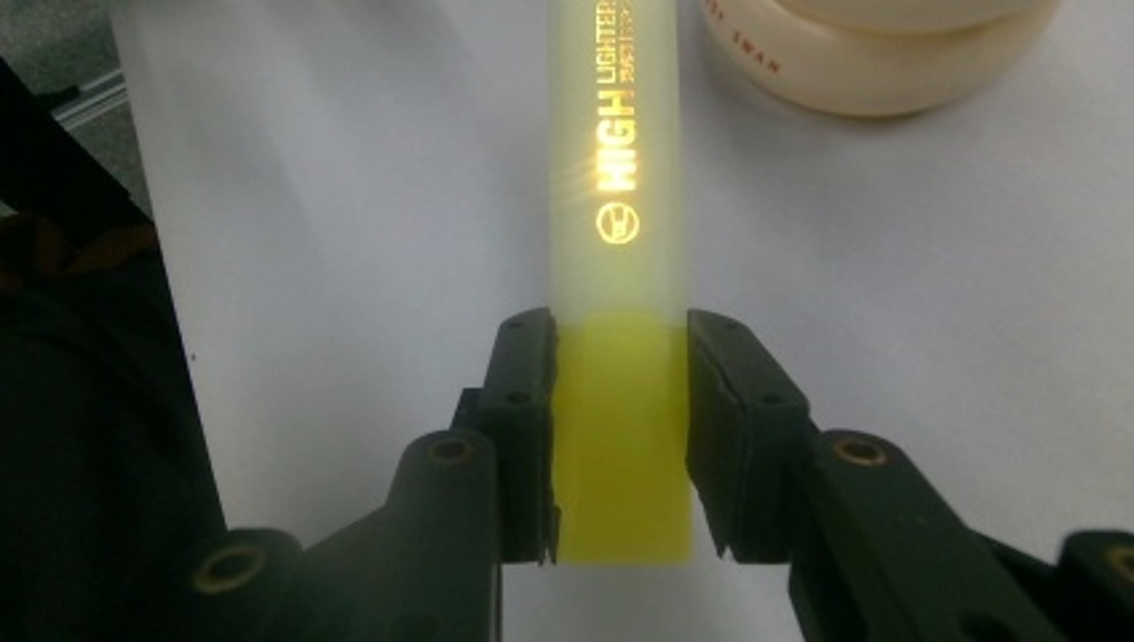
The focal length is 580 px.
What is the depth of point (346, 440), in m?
0.17
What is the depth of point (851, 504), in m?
0.06
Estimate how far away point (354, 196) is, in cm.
19.3
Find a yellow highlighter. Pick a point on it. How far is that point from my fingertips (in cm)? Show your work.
Where the fingertips would meet: at (612, 354), depth ≈ 11.2 cm
Yellow highlighter: at (619, 405), depth ≈ 8.1 cm
Ahead = object depth − fingertip depth = 8.1 − 11.2 = -3.1 cm
Right of the fingertips ≈ -0.1 cm
Down from the fingertips ≈ 0.5 cm
Distance = √(ahead² + right² + down²) = √((-3.1)² + (-0.1)² + 0.5²) = 3.1 cm
